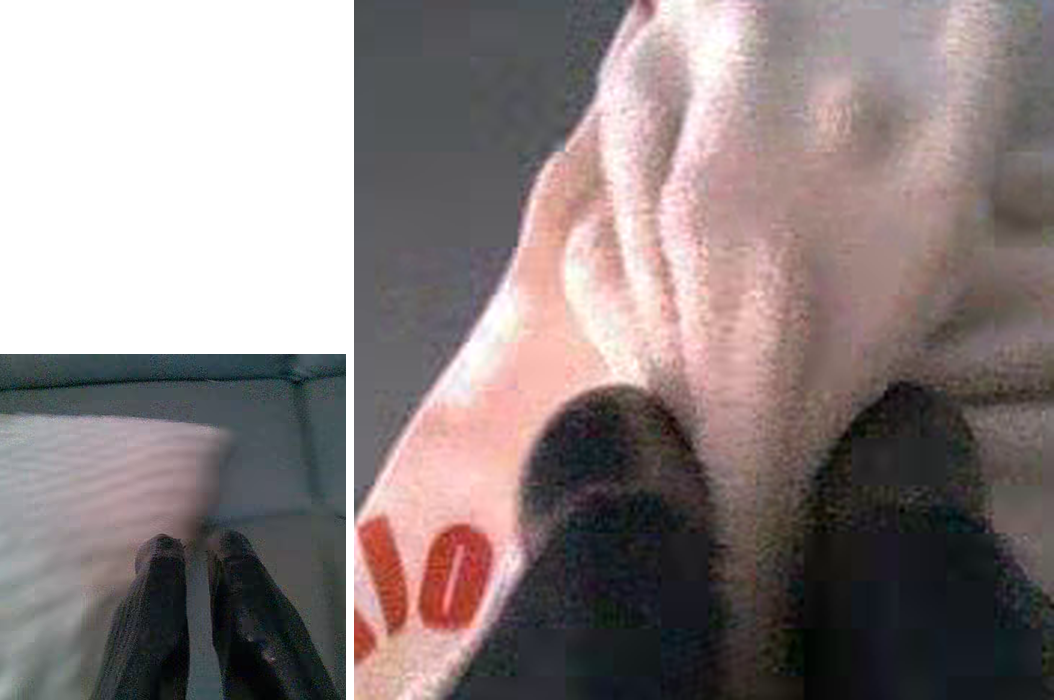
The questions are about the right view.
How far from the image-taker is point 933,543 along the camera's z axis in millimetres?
70

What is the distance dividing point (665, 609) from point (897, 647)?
0.042ft

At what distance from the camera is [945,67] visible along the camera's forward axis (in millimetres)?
110

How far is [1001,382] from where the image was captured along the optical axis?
0.103m

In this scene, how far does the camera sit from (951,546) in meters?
0.070

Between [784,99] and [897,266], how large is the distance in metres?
0.020

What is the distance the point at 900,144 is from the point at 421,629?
6.7 cm

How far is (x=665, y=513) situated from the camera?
0.072 meters

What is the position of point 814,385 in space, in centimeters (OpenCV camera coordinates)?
(0.8, 0.3, 8.6)

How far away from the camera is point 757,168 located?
0.323 ft

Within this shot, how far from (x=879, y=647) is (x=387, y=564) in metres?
0.077

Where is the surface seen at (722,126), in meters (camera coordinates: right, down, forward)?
(0.001, -0.019, 0.103)

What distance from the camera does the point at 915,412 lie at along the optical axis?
8.4 centimetres

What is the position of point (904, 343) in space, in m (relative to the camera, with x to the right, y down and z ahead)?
(0.015, 0.000, 0.092)

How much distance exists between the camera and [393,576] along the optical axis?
12.7cm

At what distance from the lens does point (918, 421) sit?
0.083 m
